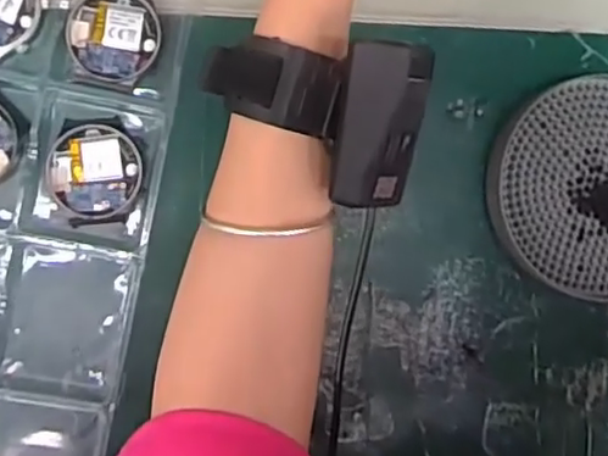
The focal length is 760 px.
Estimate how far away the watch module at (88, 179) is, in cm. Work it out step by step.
Edges: (93, 121), (93, 223)
Real size: about 4.9 cm
Size in pixels = 223 - 121 = 102 px
Depth = focal length * real size / size in pixels = 760 * 4.9 / 102 = 36.5 cm
